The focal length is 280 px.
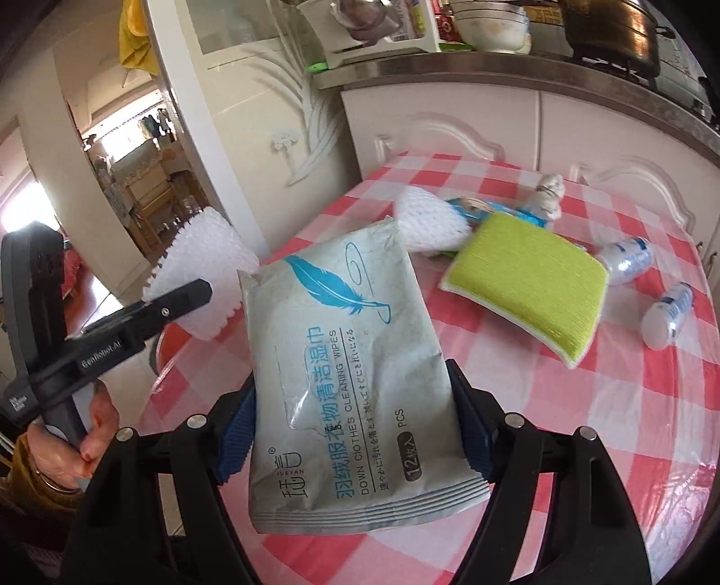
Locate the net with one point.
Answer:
(207,270)

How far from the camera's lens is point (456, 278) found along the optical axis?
19.6cm

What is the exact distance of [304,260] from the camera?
12.4 centimetres

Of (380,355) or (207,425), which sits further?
(380,355)

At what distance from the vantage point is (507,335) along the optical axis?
196 mm

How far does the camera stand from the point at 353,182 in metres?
0.738

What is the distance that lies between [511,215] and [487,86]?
0.315m

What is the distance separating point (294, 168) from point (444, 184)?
364mm

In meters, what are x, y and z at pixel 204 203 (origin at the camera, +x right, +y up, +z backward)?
(-1.484, 0.884, -2.302)

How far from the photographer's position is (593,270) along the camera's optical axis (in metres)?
0.154

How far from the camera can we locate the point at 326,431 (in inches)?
3.52

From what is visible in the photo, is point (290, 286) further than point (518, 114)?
No

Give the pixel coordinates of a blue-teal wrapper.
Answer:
(504, 209)

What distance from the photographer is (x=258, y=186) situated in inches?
20.61

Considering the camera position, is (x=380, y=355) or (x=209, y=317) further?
(x=209, y=317)

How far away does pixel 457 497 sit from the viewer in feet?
0.232

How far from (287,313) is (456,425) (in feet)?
0.259

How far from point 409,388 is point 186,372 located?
10.16 inches

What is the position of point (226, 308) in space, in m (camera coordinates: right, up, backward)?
(-0.101, -0.011, -0.197)
